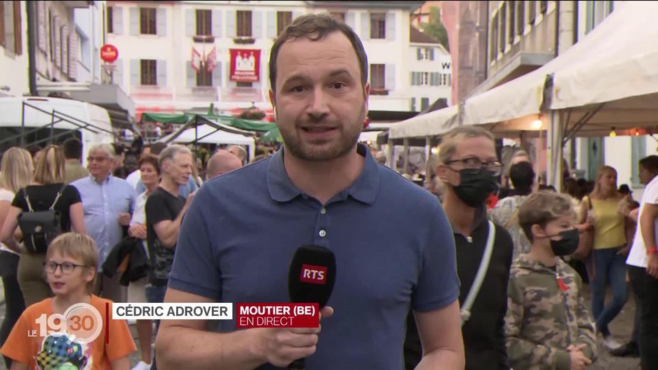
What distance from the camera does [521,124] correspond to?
11.2 meters

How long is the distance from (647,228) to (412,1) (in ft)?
173

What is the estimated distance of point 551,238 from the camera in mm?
4016

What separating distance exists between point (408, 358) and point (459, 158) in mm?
818

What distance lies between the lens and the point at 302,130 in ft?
6.36

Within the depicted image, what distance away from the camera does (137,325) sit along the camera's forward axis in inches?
286

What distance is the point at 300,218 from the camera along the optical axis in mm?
1969

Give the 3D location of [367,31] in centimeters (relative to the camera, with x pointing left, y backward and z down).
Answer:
(-233, -5462, -938)

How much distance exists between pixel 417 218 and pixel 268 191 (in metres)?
0.34

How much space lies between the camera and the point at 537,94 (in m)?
7.63

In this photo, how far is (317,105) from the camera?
1894 mm

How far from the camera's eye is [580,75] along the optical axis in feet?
22.9

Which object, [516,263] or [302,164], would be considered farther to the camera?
[516,263]

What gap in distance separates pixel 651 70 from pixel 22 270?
453 cm

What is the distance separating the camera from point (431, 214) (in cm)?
204

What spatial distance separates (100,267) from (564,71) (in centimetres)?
412

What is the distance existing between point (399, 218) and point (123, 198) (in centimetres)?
581

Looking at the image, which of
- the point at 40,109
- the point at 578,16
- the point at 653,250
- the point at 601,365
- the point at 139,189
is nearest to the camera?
the point at 653,250

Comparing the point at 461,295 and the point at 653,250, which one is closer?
the point at 461,295

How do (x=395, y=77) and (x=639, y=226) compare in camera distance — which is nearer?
(x=639, y=226)

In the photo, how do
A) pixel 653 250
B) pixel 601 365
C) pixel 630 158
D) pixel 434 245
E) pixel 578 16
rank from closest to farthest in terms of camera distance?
pixel 434 245, pixel 653 250, pixel 601 365, pixel 630 158, pixel 578 16

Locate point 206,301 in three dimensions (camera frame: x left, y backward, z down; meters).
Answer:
(0.27, -1.97, 0.26)

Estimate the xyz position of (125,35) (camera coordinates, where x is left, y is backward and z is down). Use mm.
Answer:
(12733, -55906, -9383)
